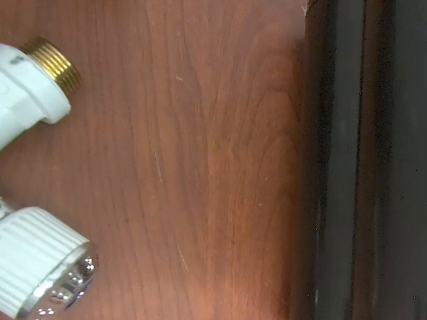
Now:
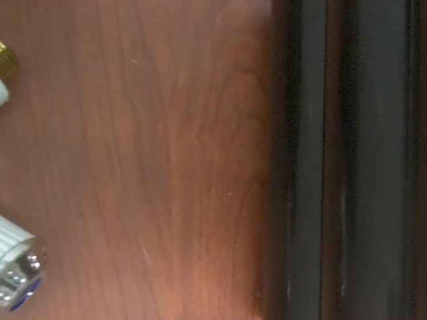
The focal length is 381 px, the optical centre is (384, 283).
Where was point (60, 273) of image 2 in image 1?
[105, 275]
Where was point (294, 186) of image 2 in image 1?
[326, 200]
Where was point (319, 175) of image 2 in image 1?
[350, 190]
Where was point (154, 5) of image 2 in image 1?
[199, 27]
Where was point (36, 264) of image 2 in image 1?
[91, 266]
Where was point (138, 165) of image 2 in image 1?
[179, 175]
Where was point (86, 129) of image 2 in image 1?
[134, 140]
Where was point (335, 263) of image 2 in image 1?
[367, 274]
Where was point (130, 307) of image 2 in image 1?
[167, 309]
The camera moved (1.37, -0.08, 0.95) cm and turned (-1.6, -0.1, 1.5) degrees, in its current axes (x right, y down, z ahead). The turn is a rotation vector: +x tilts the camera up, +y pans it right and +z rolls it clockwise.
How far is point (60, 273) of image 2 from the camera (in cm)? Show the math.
Same point in image 1: (105, 275)
Lens distortion: small
Corrected for the turn = (105, 275) rotated by (1.6, 0.1, -1.5) degrees = (106, 272)
Disparity in x = 106 - 60 = 46 px
Pixels from centre = 106 - 384 = -278 px
Depth = (focal length * move right - pixels from centre * move ahead) / disparity = (381 * 1.37 - (-278) * 0.95) / 46 = (521.97 - (-264.1)) / 46 = 786.07 / 46 = 17.1 cm
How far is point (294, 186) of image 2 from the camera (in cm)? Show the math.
Same point in image 1: (326, 200)
Lens distortion: small, but non-square pixels can throw off triangulation
Depth by eye: about 19.4 cm
